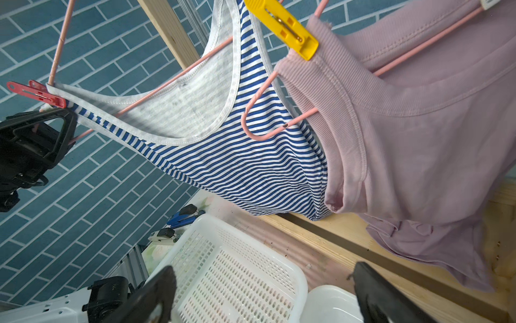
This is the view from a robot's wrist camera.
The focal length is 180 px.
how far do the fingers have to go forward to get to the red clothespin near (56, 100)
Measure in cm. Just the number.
18.6
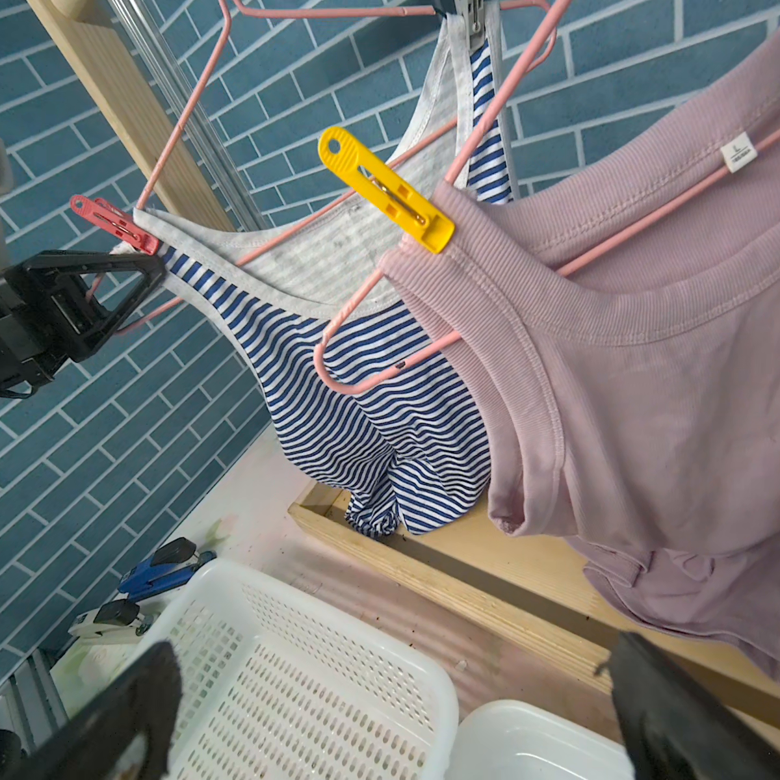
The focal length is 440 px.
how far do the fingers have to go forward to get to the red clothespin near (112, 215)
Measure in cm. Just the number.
25.7
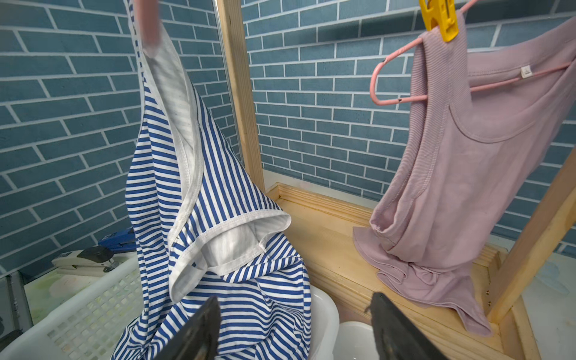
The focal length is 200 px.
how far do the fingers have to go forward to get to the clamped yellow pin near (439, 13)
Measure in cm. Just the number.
14.3
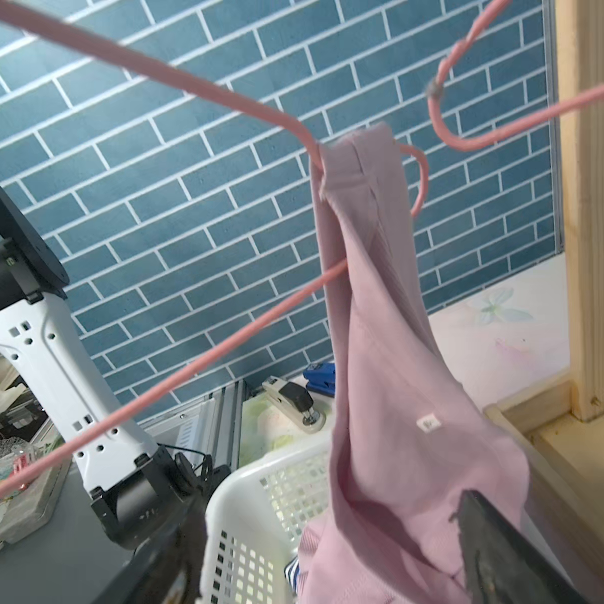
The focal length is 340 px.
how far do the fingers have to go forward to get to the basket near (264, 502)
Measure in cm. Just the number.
16.8
